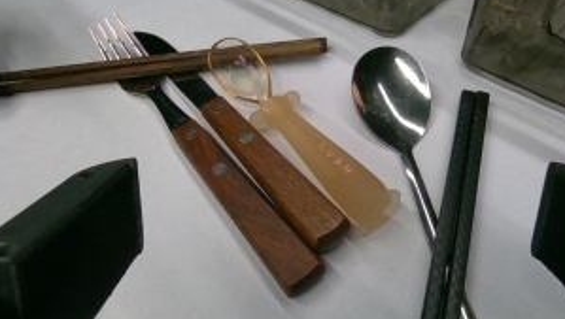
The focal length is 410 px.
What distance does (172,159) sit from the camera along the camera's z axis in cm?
19.3

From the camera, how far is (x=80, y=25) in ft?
0.943

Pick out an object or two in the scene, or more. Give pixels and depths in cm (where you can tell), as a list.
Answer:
- glossy steel fork (125,57): 25.0 cm
- mirror-bright metal spoon (392,95)
- matt white tabletop (36,151): 21.0 cm

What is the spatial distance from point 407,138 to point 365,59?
44mm

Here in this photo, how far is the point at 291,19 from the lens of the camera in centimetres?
25.3

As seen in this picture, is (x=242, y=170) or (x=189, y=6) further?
(x=189, y=6)

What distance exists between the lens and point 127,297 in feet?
0.501

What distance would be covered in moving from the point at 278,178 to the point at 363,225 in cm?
3.7

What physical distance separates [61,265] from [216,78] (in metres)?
0.165

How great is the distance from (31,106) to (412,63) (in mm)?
210

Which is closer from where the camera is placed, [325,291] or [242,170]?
[325,291]

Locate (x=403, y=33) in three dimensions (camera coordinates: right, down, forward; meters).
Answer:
(0.069, -0.073, 0.230)

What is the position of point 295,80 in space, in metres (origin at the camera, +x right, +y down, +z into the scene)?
(0.007, -0.042, 0.217)

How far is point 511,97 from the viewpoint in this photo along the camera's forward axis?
0.188 meters

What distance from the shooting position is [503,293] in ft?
0.442

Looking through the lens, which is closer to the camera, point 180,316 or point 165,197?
point 180,316

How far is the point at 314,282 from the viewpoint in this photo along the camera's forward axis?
0.483ft

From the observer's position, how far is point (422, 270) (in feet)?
0.473
